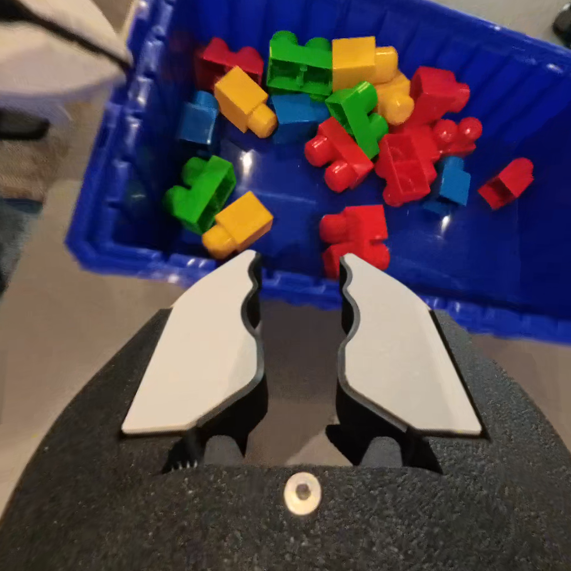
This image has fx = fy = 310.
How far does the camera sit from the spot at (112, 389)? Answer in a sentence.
The depth of the spot at (112, 389) is 7.2 centimetres.

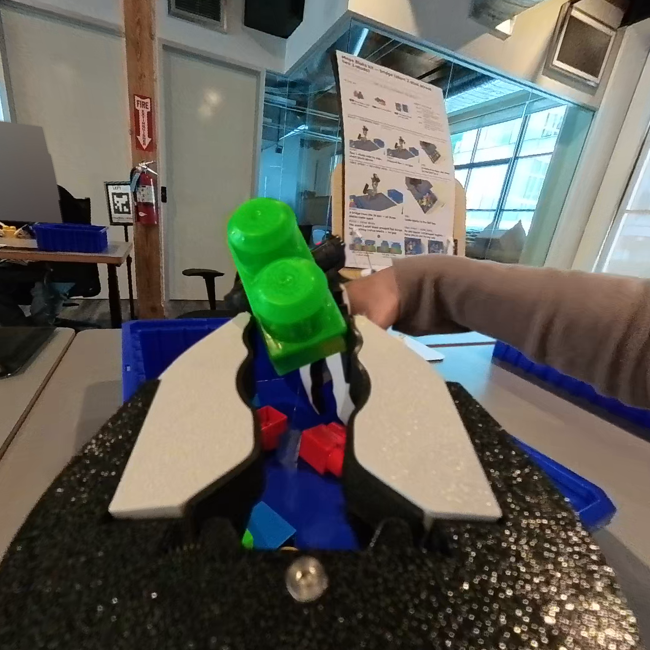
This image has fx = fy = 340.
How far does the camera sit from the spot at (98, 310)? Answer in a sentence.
The depth of the spot at (98, 310) is 315.7 centimetres.

